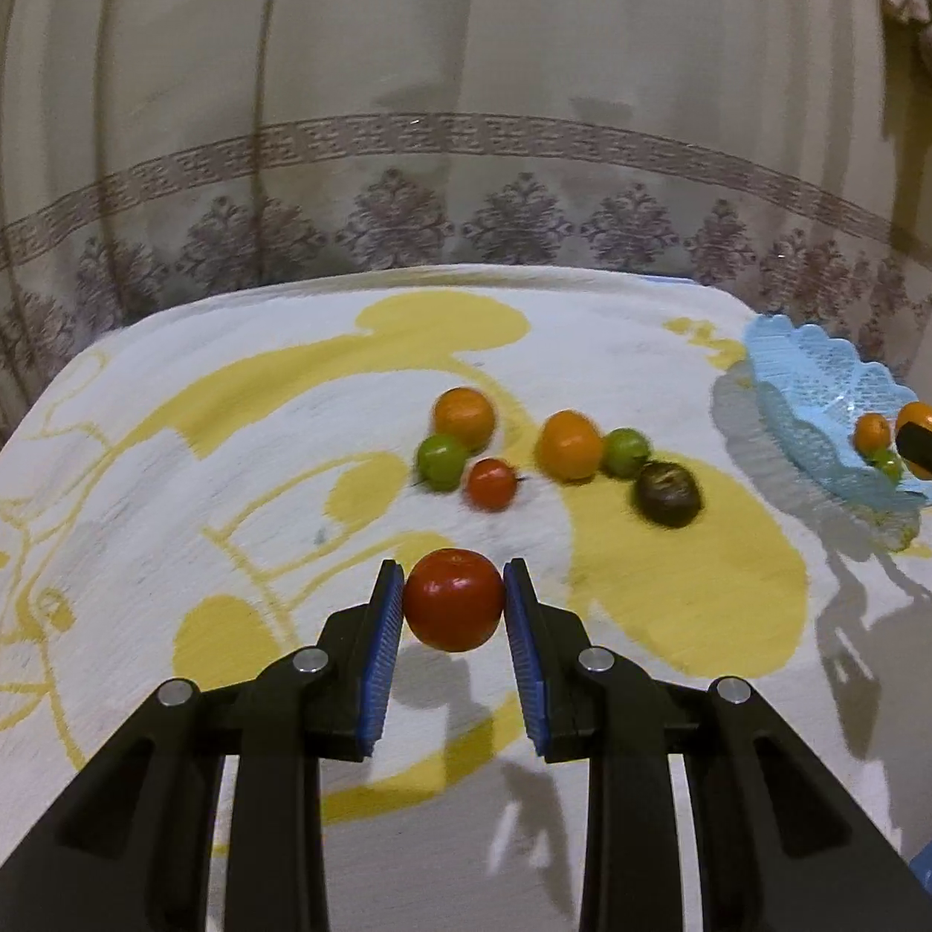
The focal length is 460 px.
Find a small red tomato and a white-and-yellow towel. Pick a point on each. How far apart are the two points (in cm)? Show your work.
Small red tomato: pixel (492, 484), depth ≈ 23.4 cm
White-and-yellow towel: pixel (160, 427), depth ≈ 27.2 cm
Offset in the image plane ≈ 22.7 cm
Depth offset = 27.2 - 23.4 = 3.8 cm
Distance = sqrt(offset in the image plane^2 + depth offset^2) = sqrt(22.7^2 + 3.8^2) = 23.0 cm
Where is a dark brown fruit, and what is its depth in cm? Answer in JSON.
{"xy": [667, 493], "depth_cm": 22.6}
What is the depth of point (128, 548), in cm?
20.6
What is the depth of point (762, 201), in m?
0.464
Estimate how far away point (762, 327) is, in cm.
30.0
